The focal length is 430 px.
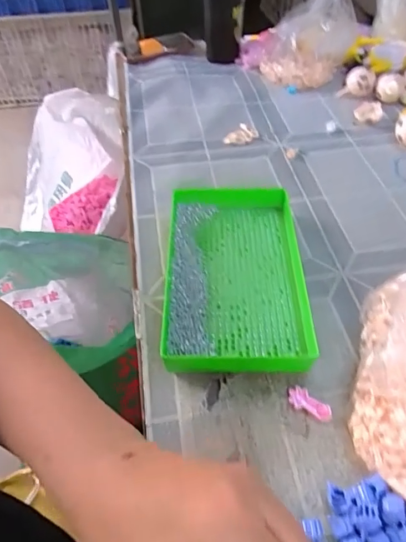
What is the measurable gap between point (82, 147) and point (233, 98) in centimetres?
45.8

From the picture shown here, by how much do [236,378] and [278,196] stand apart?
249 millimetres

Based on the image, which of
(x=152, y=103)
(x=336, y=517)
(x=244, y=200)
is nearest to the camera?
(x=336, y=517)

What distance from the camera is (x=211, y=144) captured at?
684 mm

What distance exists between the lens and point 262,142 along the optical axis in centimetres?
68.2

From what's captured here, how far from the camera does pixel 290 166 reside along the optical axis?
644 millimetres

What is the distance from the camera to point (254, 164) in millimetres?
655

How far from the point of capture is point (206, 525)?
19.1 centimetres

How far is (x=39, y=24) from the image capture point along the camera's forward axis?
1987 mm

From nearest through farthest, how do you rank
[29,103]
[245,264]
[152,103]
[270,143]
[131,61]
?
[245,264] < [270,143] < [152,103] < [131,61] < [29,103]

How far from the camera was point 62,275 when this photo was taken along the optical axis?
2.608ft

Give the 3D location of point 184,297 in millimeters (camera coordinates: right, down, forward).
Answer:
(-20, 29, 461)

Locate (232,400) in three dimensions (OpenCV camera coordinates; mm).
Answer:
(28, 122, 407)

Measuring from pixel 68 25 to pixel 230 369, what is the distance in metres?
2.10

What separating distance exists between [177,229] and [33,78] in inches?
78.27

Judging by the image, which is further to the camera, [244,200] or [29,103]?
[29,103]

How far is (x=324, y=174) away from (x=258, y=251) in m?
0.20

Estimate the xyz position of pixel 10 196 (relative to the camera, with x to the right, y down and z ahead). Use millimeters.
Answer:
(-797, -310, 1768)

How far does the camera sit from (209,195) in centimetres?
55.2

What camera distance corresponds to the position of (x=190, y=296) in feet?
1.52

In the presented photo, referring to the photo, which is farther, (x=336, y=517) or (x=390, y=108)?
(x=390, y=108)

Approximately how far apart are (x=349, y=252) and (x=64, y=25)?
6.640ft
